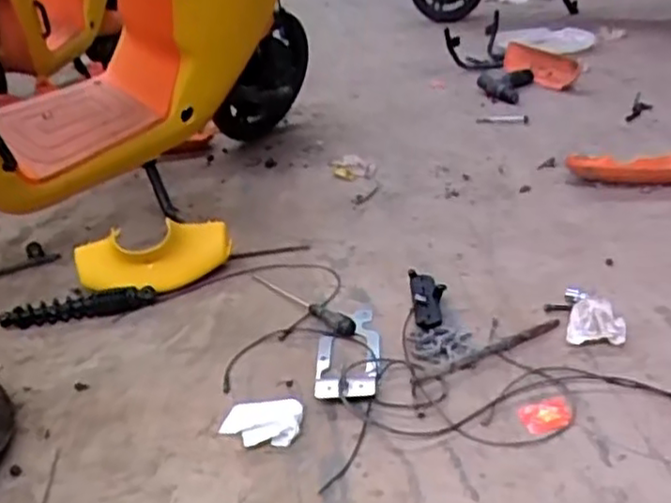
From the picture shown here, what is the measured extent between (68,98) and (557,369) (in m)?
1.183

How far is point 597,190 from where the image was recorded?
1715 millimetres

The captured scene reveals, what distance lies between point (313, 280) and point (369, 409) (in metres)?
0.415

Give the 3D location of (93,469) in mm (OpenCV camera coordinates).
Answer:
(-337, 303, 973)

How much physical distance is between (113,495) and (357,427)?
33.8cm

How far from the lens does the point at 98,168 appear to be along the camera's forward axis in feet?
4.759

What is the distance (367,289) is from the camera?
4.317 ft

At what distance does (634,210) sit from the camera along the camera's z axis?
5.205 feet

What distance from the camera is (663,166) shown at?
1745 mm

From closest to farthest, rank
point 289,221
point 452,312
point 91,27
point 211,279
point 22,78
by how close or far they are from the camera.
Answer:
1. point 452,312
2. point 211,279
3. point 289,221
4. point 22,78
5. point 91,27

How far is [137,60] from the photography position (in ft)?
5.175

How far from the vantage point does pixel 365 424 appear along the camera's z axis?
0.986m

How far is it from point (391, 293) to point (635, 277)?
0.461 metres

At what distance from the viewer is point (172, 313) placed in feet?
4.274

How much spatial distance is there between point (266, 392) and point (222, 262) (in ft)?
1.317

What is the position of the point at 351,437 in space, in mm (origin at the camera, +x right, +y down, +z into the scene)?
(22, 256, 964)

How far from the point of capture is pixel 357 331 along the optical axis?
1.189 meters

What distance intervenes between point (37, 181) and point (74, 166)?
85mm

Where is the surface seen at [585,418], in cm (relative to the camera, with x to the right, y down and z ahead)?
(34.8, 23.2, 97.7)

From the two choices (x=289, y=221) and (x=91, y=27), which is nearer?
(x=289, y=221)

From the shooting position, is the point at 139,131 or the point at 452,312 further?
the point at 139,131

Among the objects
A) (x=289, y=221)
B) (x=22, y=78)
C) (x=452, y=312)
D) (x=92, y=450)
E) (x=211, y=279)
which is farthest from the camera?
(x=22, y=78)

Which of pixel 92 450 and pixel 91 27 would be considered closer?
pixel 92 450
